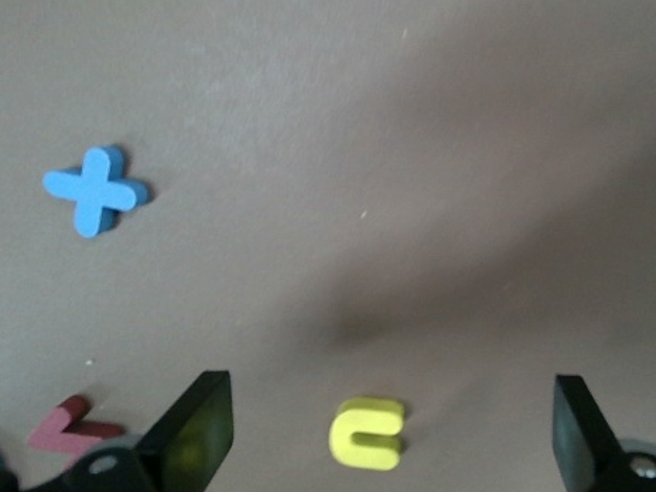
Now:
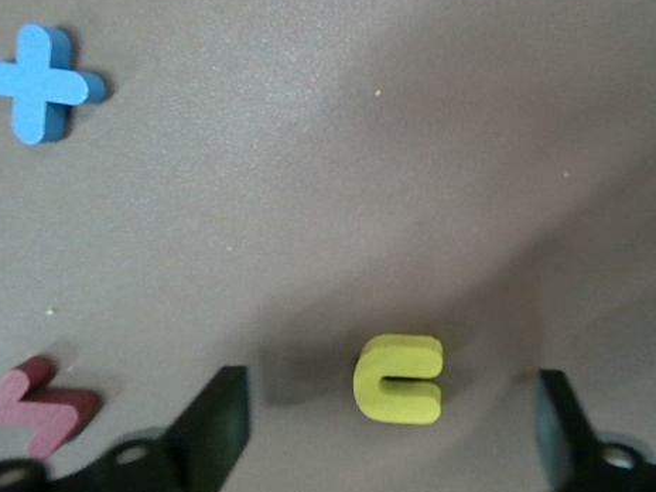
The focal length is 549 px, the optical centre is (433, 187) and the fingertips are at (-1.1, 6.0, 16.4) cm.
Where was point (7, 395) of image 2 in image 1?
[51, 427]
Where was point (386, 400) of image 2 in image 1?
[355, 450]
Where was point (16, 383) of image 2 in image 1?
[59, 418]
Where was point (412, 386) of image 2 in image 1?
[376, 440]
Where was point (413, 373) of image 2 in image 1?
[378, 431]
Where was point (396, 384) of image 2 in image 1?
[363, 439]
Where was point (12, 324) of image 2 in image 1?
[58, 373]
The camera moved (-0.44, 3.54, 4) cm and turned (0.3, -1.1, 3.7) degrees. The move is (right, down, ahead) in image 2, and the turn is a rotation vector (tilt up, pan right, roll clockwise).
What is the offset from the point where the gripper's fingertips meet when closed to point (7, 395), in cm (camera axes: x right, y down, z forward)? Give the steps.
Same point in image 1: (51, 427)
Lens distortion: small
With the camera's turn undone = (51, 427) rotated by (-0.3, 1.1, -3.7) degrees = (82, 451)
Parallax in x = 82 - 7 = 75 px
Pixels from centre = 82 - 433 = -351 px
Depth = (focal length × move right - pixels from centre × move ahead) / parallax = (549 × (-0.44) - (-351) × 4) / 75 = (-241.56 - (-1404)) / 75 = 1162.44 / 75 = 15.5 cm
Right of the camera ≈ -12.2 cm
Down from the camera ≈ 5.9 cm
Offset = (right, down, depth) - fingertips = (-12.2, 5.9, 15.5) - (-1.1, 6.0, 16.4) = (-11.1, -0.1, -0.9) cm
Between the fingers? no
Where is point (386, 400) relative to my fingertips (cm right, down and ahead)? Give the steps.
Same point in image 1: (355, 450)
Lens distortion: small
With the camera's turn undone = (355, 450) rotated by (-0.3, 1.1, -3.7) degrees = (383, 457)
Parallax in y = 457 - 400 = 57 px
Pixels from centre = 457 - 187 = 270 px
Depth = (focal length × move down - pixels from centre × move ahead) / parallax = (549 × 3.54 - 270 × 4) / 57 = (1943.46 - 1080) / 57 = 863.46 / 57 = 15.1 cm
Right of the camera = (x - centre x) × depth / focal length = (386 - 433) × 15.1 / 549 = -1.3 cm
Down from the camera = (y - centre y) × depth / focal length = (400 - 187) × 15.1 / 549 = 5.9 cm
Offset = (right, down, depth) - fingertips = (-1.3, 5.9, 15.1) - (-1.1, 6.0, 16.4) = (-0.2, -0.1, -1.3) cm
Between the fingers? yes
